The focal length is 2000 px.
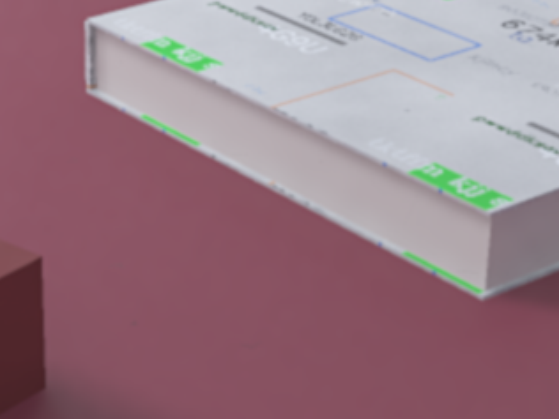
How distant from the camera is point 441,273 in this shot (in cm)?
48.1

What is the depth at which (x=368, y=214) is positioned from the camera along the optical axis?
499 millimetres

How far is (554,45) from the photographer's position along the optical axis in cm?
55.8

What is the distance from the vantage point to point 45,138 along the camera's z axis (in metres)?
0.55

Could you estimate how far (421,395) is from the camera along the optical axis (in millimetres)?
432

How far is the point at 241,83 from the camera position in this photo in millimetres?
528

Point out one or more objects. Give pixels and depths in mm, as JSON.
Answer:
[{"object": "book", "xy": [512, 75], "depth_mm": 538}]
